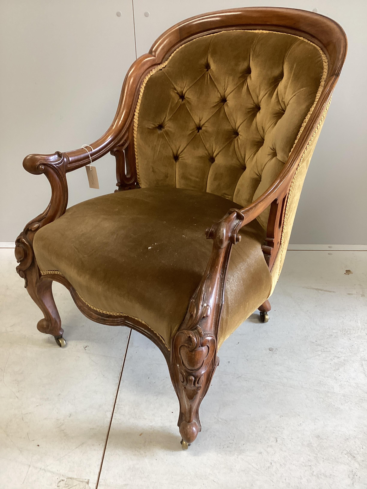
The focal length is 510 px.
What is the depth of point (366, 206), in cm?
193.2
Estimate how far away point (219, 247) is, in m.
1.050
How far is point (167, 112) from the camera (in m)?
1.549
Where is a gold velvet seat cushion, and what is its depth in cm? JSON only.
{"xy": [152, 255], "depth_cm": 117.0}
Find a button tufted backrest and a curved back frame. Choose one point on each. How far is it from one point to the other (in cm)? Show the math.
Button tufted backrest: pixel (226, 112), depth ≈ 148.6 cm
Curved back frame: pixel (201, 28), depth ≈ 149.4 cm
Difference in the image plane ≈ 25.7 cm
Depth difference = 149.4 - 148.6 = 0.8 cm
Distance = sqrt(difference in the image plane^2 + depth difference^2) = sqrt(25.7^2 + 0.8^2) = 25.7 cm
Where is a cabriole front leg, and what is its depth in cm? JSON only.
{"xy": [202, 328], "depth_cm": 106.6}
